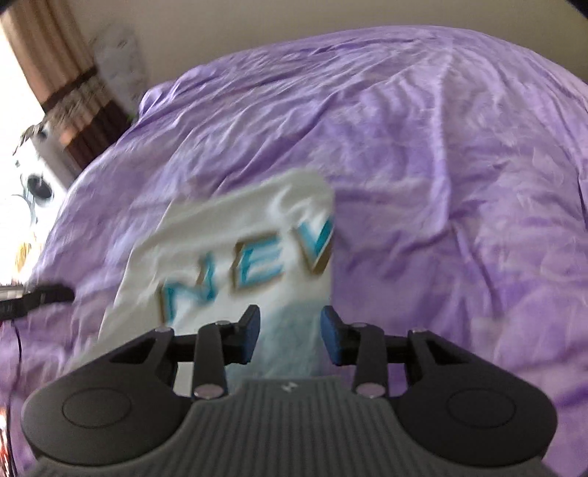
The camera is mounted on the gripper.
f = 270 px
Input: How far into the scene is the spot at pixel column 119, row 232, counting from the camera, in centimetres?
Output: ~40.2 cm
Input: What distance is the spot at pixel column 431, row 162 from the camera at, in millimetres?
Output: ~313 mm
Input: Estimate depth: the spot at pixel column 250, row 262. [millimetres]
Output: ~263 mm
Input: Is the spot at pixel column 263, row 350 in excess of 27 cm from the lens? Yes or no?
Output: no
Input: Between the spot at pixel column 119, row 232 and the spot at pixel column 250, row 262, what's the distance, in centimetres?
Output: ~28.9 cm
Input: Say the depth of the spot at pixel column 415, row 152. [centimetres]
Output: ~33.8 cm
